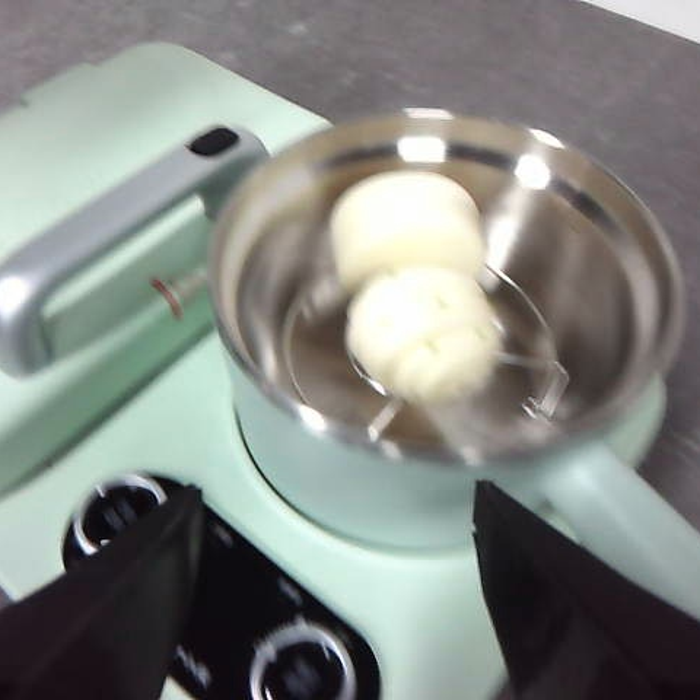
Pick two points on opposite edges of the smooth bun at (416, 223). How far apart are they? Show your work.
Physical span ~ 5.9 cm
Endpoints: (329, 235), (478, 216)
Span in the image = sqrt((478 - 329)**2 + (235 - 216)**2) = 150 px
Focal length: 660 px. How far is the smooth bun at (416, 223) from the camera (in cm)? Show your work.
Distance = focal length * physical span / span in the image = 660 * 5.9 / 150 = 26.0 cm
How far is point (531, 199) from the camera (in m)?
0.258
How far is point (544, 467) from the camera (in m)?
0.192
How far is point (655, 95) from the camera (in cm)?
51.5
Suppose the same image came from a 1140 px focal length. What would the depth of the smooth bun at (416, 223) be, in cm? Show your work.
Distance = focal length * physical span / span in the image = 1140 * 5.9 / 150 = 44.8 cm
